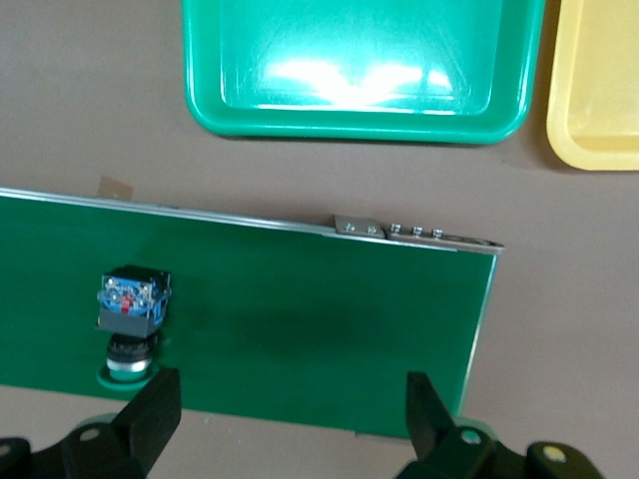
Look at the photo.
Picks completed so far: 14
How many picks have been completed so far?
14 picks

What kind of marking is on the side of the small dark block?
A blue pattern with some red

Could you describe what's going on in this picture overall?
A black two-fingered gripper reaches in from the bottom of the view toward a long green surface with a metal edge, which looks like a conveyor belt. A small dark block with a blue patterned side sits on top of a round piece there. Beyond it, a green tray and a yellow tray rest on a plain greyish-brown surface.

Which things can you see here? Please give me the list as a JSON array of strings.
["green tray", "yellow tray", "long green surface with a metal edge", "dark block with a blue patterned side", "round piece under the block", "black gripper fingers"]

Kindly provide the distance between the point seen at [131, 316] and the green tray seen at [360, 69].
Approximately 243 mm.

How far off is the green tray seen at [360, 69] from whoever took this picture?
Approximately 298 mm.

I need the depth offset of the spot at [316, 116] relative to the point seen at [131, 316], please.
Approximately 53 mm.

